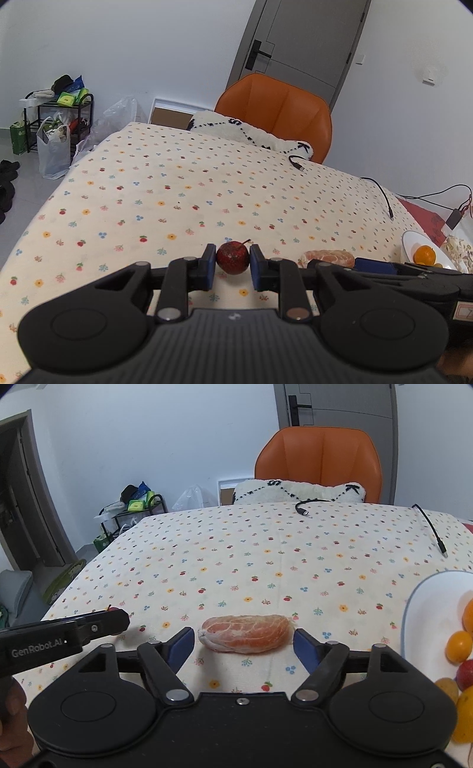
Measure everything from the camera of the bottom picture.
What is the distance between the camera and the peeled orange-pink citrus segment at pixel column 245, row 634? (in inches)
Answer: 6.0
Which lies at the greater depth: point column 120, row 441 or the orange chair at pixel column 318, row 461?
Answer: point column 120, row 441
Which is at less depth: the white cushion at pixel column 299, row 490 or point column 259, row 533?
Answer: point column 259, row 533
